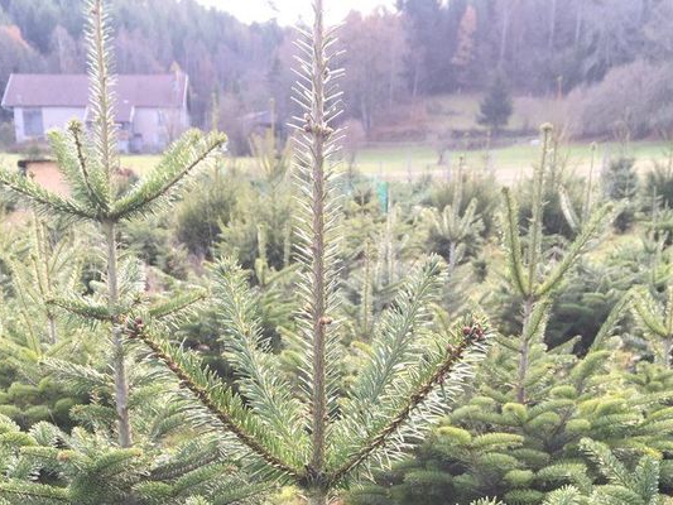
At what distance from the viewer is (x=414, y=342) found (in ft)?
5.29

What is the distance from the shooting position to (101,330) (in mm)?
3582

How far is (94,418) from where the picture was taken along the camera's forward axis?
2.73 meters

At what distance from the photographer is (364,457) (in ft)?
4.77

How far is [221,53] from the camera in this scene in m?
59.8

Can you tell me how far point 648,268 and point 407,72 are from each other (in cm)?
4729

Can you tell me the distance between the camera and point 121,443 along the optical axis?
2699 millimetres

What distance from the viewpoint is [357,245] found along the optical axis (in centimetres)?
780

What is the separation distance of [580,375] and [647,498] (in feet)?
4.20

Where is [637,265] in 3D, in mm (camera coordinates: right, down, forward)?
(3360, 148, 6660)

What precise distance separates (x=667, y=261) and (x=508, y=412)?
4.51 m

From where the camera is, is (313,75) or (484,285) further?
(484,285)

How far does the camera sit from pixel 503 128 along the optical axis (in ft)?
138

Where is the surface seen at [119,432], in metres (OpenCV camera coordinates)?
(-1.01, 0.84, 2.72)

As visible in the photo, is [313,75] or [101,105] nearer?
[313,75]

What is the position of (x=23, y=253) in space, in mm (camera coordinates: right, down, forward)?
(-3306, 7, 6167)

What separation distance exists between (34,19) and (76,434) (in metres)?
62.1

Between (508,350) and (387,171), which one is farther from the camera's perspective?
(387,171)

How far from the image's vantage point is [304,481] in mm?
1573

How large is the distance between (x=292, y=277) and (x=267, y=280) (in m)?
0.52

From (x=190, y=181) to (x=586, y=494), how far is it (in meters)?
2.21

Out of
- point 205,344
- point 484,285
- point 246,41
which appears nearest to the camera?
point 205,344

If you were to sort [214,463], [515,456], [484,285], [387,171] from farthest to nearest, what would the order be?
[387,171], [484,285], [515,456], [214,463]
